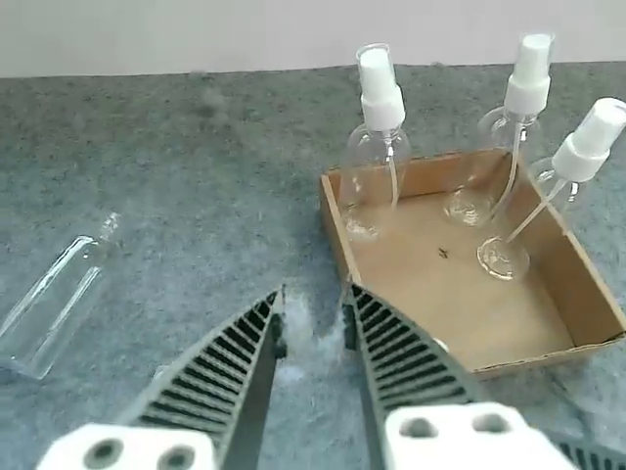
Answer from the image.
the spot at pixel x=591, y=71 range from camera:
43.2 centimeters
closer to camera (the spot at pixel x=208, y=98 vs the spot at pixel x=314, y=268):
The spot at pixel x=314, y=268
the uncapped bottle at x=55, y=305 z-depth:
28.4 centimeters
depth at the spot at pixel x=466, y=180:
33.7 centimeters
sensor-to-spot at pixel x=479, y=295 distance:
29.8 centimeters
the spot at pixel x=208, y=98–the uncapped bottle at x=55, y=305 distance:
21.0 centimeters
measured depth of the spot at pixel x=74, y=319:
27.9 centimeters
